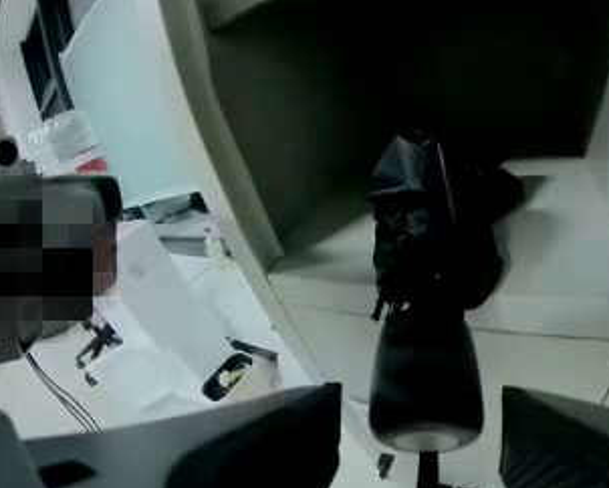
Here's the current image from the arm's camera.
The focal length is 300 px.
Euclidean the surface at (368, 315)–the surface at (595, 386):
17.0 cm
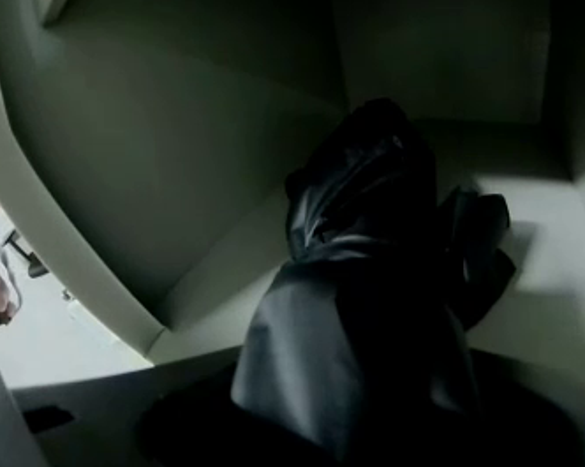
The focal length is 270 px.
Euclidean the surface at (115, 127)–the grey locker at (554, 275):
28.0 cm
